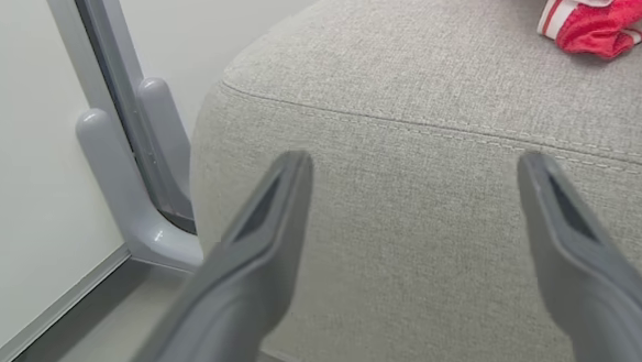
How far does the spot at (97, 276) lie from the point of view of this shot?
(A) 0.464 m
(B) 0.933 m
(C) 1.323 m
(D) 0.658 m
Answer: (D) 0.658 m
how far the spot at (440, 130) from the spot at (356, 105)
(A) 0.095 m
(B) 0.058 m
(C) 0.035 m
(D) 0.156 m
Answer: (B) 0.058 m
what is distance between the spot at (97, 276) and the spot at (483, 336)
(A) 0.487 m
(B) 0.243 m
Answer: (A) 0.487 m
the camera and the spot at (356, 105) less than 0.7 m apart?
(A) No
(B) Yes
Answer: (B) Yes
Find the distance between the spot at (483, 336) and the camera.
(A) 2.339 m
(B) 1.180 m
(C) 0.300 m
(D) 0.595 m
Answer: (C) 0.300 m
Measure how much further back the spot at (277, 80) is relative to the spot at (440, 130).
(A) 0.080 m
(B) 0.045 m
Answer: (A) 0.080 m
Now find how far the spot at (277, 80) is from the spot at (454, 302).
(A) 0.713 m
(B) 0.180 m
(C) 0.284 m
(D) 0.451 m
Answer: (B) 0.180 m
